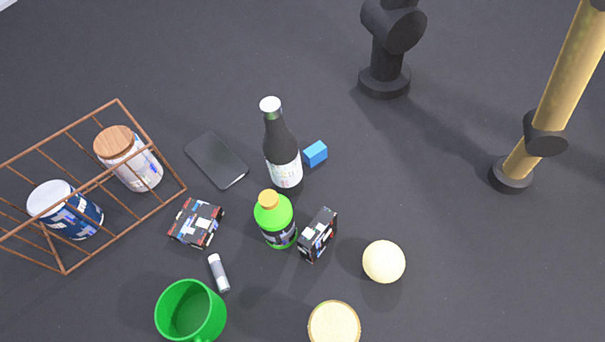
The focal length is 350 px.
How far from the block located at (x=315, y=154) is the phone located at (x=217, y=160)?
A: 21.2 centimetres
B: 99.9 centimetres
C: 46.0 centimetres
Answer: A
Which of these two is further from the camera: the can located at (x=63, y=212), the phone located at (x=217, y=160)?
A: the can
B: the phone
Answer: B
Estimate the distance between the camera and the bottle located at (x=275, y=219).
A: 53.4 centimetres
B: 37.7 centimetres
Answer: A
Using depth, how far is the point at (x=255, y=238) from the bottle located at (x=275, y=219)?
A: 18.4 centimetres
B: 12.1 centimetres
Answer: B
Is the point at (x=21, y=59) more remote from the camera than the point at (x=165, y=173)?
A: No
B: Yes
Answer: B
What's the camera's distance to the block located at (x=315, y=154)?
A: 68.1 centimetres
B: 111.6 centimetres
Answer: A
